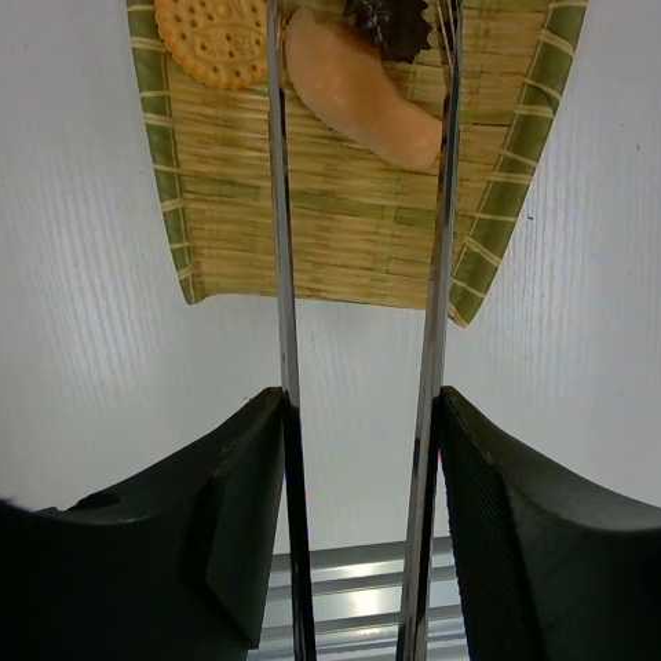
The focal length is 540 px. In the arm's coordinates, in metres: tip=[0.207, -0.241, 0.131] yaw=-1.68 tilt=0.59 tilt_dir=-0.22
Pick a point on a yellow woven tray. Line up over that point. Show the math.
Yellow woven tray: pixel (362, 210)
Going straight down, the gripper lands at: (342, 302)
Offset right in the picture ≈ 0.009 m
Offset up in the picture ≈ 0.045 m
Picture right, in the arm's axes = (cos(yaw), sin(yaw)) = (cos(-1.68), sin(-1.68)) = (-0.109, -0.994)
Picture up, in the arm's axes = (-sin(yaw), cos(yaw)) = (0.994, -0.109)
Move = offset right * picture right + offset up * picture up = 0.009 * (-0.109, -0.994) + 0.045 * (0.994, -0.109) = (0.044, -0.014) m
Goal = tip + move = (0.207, -0.241) + (0.044, -0.014) = (0.251, -0.255) m
Length of the move = sqrt(0.044^2 + (-0.014)^2) = 0.046 m
Lined up before the move (within 0.02 m)? 0.046 >= 0.02, so no
